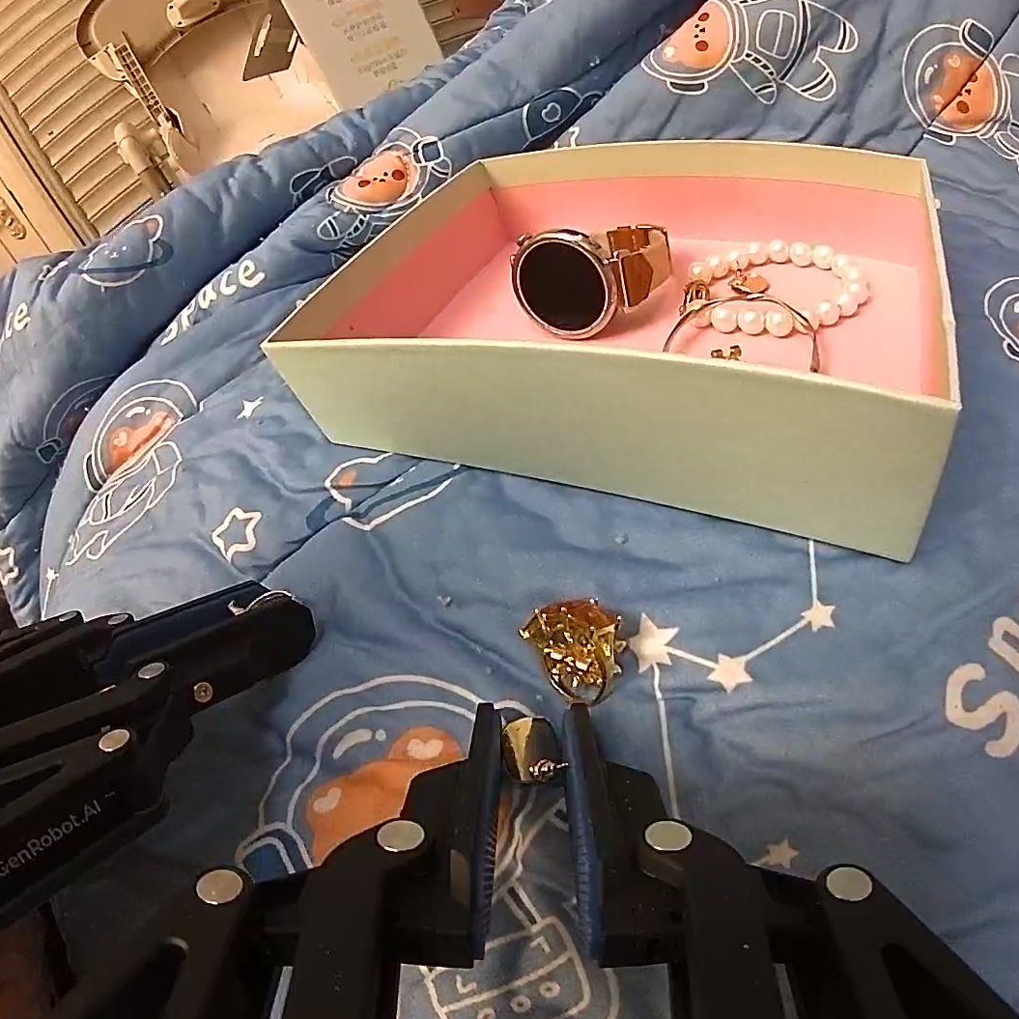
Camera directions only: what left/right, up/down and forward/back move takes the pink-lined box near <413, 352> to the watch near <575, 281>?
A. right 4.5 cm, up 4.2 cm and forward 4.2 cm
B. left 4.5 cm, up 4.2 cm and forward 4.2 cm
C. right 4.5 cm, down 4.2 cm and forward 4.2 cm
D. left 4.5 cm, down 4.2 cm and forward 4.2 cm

A. right 4.5 cm, up 4.2 cm and forward 4.2 cm

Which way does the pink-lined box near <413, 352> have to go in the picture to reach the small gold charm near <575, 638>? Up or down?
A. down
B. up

A. down

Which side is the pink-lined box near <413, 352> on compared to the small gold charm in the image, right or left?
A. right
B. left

B. left

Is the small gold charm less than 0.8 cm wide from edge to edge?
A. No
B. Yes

A. No

